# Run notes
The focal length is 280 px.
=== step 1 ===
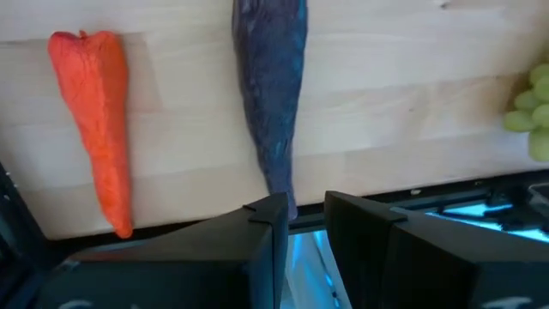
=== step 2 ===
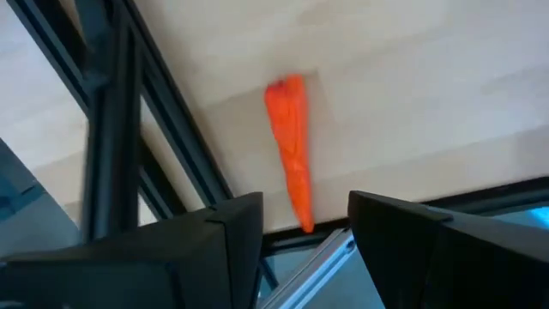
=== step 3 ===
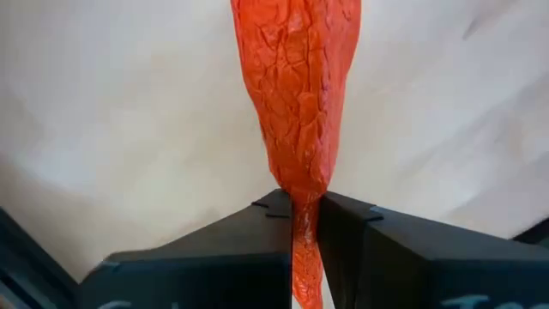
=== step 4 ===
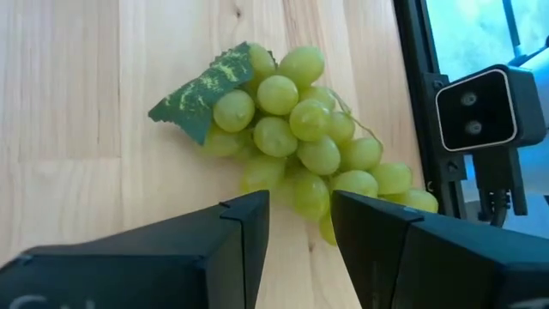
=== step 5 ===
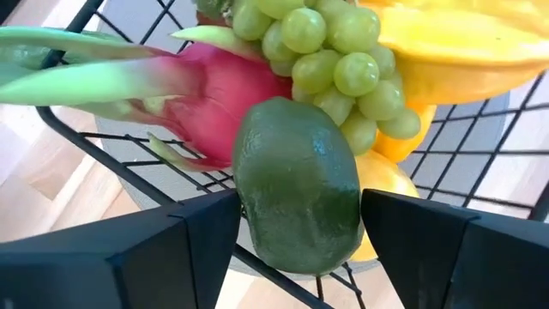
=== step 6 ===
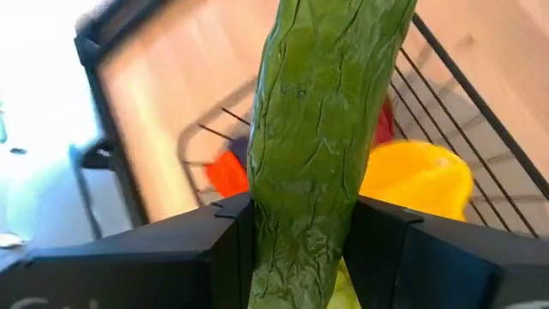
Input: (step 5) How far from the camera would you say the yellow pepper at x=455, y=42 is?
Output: The camera is 12.0 centimetres from the yellow pepper at x=455, y=42.
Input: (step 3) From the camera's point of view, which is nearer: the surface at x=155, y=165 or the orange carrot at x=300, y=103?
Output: Pretty sure it's the orange carrot at x=300, y=103.
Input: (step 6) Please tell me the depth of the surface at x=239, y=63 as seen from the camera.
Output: 40.2 centimetres, roughly.
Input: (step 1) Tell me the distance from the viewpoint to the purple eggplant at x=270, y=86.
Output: Around 15.0 centimetres.
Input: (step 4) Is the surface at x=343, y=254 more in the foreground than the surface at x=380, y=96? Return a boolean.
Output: true
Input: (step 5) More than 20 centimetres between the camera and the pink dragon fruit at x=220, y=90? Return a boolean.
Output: false
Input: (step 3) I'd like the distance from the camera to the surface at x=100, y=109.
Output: I'd say 14.5 centimetres.
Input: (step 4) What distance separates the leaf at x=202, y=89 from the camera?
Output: That's 11.5 centimetres.
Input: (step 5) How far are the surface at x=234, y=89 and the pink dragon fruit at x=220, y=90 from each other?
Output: My estimate is 0.7 centimetres.
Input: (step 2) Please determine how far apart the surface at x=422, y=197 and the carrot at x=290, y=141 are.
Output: Somewhere around 13.5 centimetres.
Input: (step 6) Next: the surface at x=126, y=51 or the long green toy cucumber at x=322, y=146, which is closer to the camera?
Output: Going with the long green toy cucumber at x=322, y=146.
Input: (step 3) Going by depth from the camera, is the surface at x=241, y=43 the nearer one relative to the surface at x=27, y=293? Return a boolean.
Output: true
